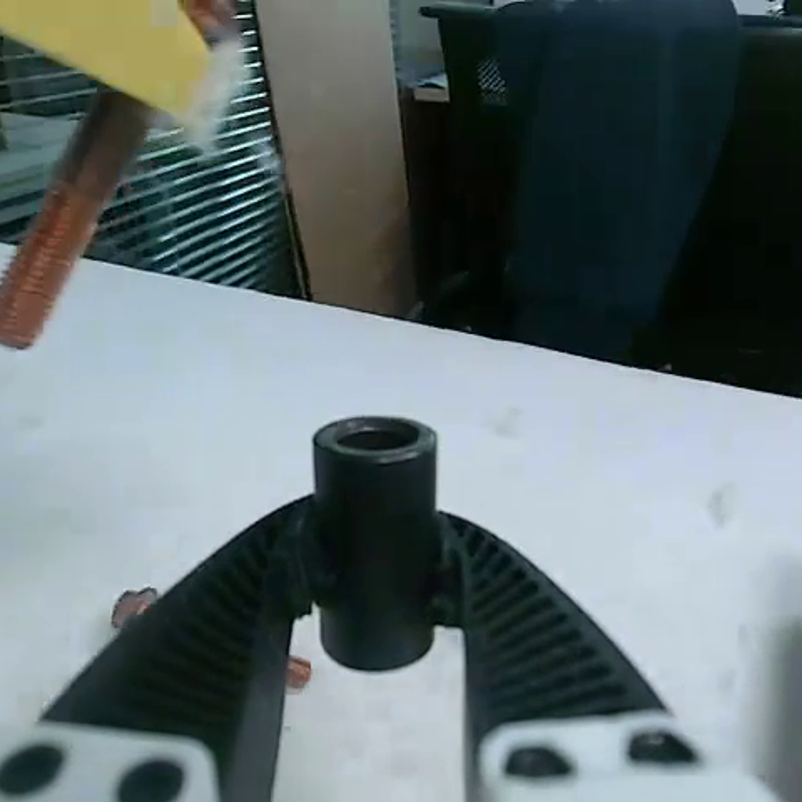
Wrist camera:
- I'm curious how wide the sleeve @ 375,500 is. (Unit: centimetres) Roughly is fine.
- about 2 centimetres
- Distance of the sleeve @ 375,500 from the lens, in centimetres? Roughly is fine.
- about 12 centimetres
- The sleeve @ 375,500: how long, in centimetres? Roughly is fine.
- about 4 centimetres
